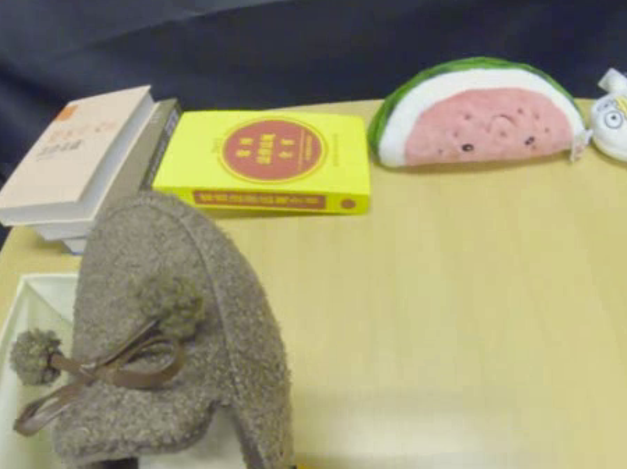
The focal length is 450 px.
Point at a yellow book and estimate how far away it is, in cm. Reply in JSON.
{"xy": [257, 160], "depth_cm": 55.2}
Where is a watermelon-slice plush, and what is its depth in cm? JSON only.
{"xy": [480, 112], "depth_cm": 49.8}
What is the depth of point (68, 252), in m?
0.569
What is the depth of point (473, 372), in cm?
39.7
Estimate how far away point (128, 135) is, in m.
0.583
